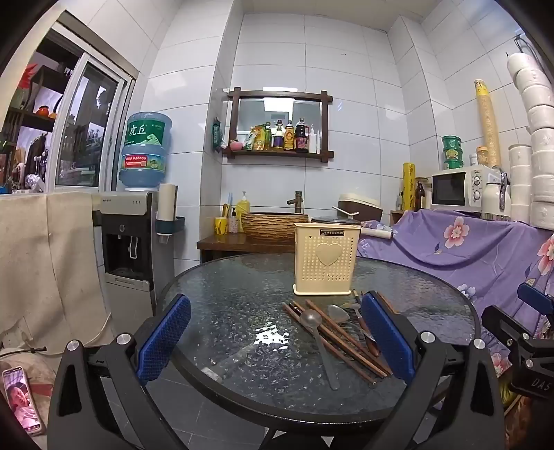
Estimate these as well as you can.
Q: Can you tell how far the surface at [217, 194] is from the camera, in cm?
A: 138
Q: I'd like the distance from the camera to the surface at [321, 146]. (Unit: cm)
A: 139
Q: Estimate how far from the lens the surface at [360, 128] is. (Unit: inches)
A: 55
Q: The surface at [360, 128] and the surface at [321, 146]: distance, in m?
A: 0.38
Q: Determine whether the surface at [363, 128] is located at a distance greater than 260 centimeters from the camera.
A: No
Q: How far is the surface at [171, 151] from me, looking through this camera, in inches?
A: 41
